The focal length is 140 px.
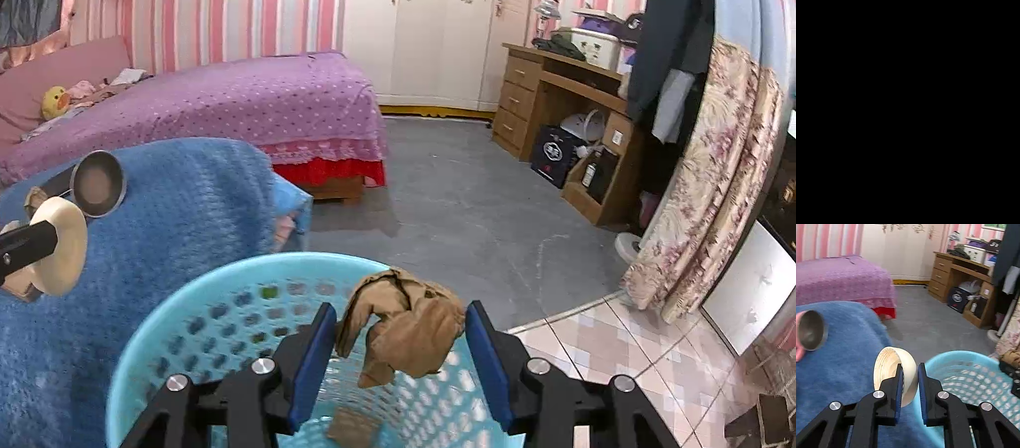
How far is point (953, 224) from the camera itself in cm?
202.6

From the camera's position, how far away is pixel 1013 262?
90.0cm

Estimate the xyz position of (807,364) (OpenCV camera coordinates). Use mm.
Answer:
(-181, 51, 204)

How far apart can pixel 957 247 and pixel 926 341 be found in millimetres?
1777

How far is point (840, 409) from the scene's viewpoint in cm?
6.2

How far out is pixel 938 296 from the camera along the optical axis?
2121 mm

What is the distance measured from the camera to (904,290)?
2.296 metres

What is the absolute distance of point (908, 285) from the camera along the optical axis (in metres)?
2.568

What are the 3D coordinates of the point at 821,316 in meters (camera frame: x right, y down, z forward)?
(-0.177, -0.039, 0.248)

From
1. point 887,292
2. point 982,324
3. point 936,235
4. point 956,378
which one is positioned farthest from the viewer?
point 936,235

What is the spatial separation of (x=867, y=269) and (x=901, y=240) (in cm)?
161.7

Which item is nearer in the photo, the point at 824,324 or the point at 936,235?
the point at 824,324

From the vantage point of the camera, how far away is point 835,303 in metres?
0.380

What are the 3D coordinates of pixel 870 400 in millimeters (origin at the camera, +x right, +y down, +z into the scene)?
(-21, 36, 70)

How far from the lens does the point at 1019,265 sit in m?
0.866

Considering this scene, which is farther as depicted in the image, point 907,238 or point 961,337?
point 907,238

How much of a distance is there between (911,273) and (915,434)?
272.1 cm

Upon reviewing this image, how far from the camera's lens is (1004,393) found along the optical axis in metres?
0.264

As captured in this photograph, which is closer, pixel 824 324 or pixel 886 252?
pixel 824 324

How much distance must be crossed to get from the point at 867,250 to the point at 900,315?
4.403 feet

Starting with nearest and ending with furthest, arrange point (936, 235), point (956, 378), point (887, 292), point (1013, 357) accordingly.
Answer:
point (1013, 357)
point (956, 378)
point (887, 292)
point (936, 235)

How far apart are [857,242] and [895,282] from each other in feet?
3.888

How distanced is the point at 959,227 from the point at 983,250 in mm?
955
